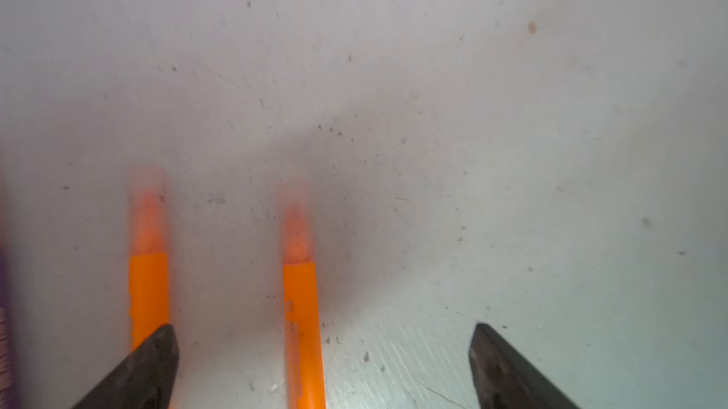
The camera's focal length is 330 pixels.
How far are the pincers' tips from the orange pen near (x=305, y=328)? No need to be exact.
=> 2 in
